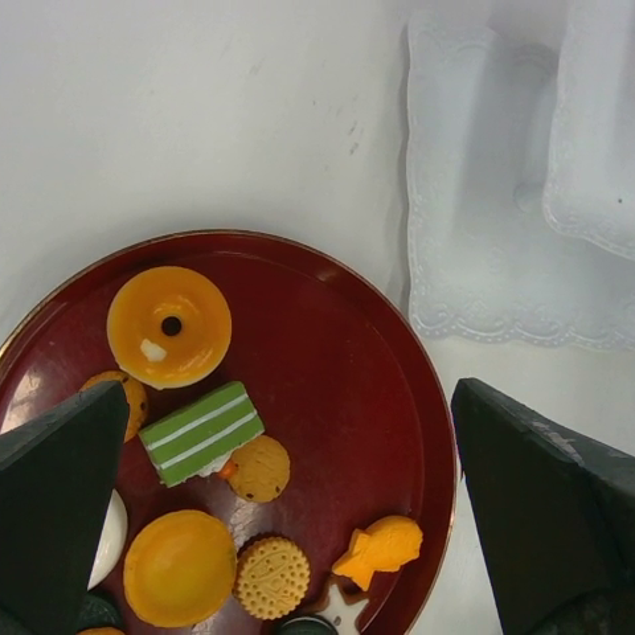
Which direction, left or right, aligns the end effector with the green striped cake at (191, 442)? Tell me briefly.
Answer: Easy: left.
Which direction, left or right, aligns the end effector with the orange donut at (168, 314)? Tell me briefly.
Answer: Easy: left.
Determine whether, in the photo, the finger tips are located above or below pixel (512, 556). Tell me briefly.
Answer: In the photo, the finger tips are above pixel (512, 556).
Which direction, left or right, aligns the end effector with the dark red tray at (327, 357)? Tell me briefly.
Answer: Easy: right.
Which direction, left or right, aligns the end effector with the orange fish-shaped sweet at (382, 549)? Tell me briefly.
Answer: Easy: right.
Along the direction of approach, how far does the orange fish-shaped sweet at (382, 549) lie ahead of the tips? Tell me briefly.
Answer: It's 3.9cm.
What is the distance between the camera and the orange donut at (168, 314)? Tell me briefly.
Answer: Its depth is about 32.8cm.
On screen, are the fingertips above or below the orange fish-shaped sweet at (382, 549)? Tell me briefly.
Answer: In the 2D image, the fingertips are above the orange fish-shaped sweet at (382, 549).
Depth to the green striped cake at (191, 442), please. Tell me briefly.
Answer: Looks like 32.4cm.
